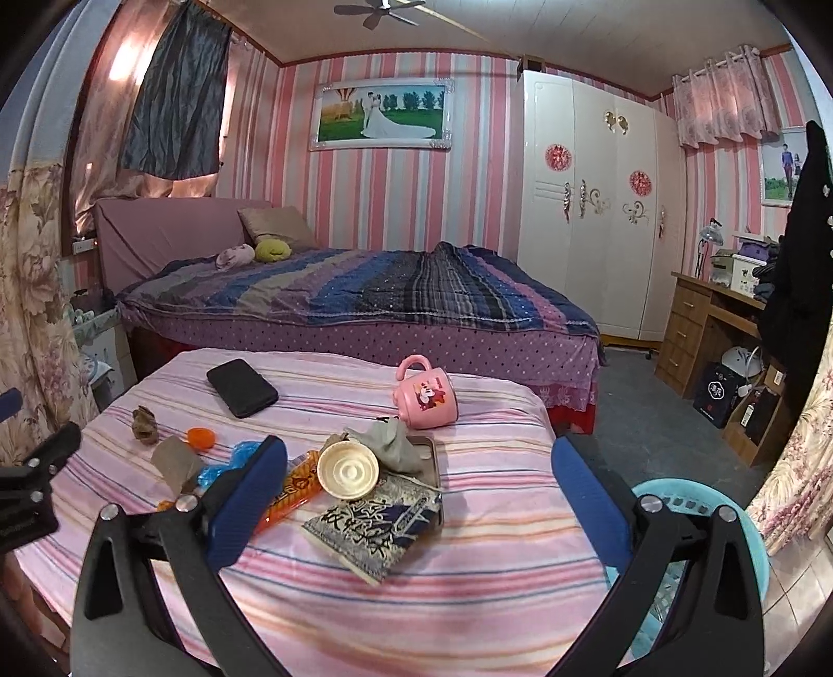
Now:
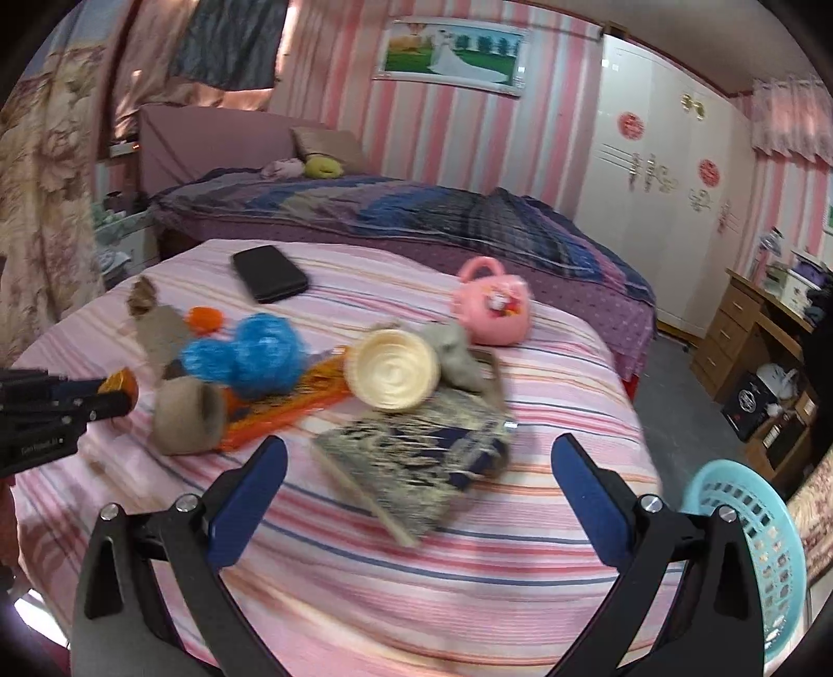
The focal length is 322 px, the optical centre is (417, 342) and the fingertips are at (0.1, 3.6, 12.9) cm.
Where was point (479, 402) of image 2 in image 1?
[417, 482]
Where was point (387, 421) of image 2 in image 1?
[350, 507]
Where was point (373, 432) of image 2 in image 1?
[342, 516]
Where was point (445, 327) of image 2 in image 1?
[387, 425]
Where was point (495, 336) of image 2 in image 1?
[429, 422]
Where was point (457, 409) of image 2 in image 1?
[400, 490]
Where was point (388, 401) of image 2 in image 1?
[348, 493]
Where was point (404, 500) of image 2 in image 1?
[369, 558]
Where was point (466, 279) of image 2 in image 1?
[401, 377]
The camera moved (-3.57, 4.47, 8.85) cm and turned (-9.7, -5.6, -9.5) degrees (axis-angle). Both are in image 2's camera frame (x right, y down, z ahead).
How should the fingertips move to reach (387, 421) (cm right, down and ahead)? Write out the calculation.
Same point in image 1: (350, 507)
Lens distortion: too large to triangulate
Depth ≈ 21.0 cm
Right of the camera ≈ -2.0 cm
Down from the camera ≈ 5.3 cm
Offset = (right, down, depth) - fingertips = (-2.0, 5.3, 21.0) - (0.1, 3.6, 12.9) = (-2.1, 1.7, 8.1) cm
Is that point where the fingertips would close? no
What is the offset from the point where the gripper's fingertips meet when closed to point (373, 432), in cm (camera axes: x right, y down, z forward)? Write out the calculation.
Same point in image 1: (342, 516)
Lens distortion: too large to triangulate
Depth ≈ 19.8 cm
Right of the camera ≈ -2.8 cm
Down from the camera ≈ 5.8 cm
Offset = (right, down, depth) - fingertips = (-2.8, 5.8, 19.8) - (0.1, 3.6, 12.9) = (-2.9, 2.2, 6.9) cm
Is that point where the fingertips would close? no
